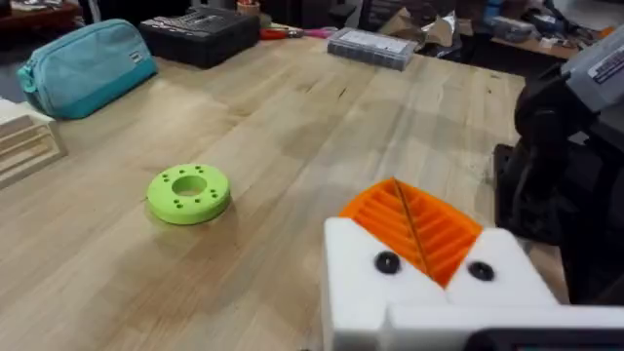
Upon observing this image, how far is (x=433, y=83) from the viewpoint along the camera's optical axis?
761 millimetres

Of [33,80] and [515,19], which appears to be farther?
[515,19]

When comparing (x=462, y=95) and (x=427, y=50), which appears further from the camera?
(x=427, y=50)

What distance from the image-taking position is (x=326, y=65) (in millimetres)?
784

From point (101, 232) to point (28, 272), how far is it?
0.066 metres

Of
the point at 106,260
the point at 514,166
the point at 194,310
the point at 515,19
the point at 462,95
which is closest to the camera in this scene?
the point at 194,310

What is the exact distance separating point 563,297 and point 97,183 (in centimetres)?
51.3

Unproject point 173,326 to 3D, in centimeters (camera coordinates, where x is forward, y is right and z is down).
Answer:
(29.1, -11.2, 12.1)

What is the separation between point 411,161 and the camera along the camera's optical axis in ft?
1.689

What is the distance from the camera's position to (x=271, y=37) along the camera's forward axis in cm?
89.1

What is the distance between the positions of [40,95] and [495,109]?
0.751 metres

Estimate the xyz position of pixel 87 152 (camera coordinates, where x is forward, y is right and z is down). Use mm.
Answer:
(464, -290, -34)

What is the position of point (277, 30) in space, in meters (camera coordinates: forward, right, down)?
(0.919, -0.082, -0.383)

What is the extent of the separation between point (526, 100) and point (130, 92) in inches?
23.25

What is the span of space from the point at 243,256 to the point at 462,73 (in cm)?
70.6

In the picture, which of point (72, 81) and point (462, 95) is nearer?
point (72, 81)

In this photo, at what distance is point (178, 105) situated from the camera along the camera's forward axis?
1.919 feet

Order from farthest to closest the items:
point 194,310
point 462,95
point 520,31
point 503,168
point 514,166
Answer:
point 520,31 → point 462,95 → point 503,168 → point 514,166 → point 194,310

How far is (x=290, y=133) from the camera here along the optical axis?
1.791 feet

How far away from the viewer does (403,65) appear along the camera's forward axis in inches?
31.29

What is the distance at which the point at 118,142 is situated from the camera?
1.600 feet

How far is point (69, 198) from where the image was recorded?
1.295ft

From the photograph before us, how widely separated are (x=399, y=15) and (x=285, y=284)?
1.479 metres
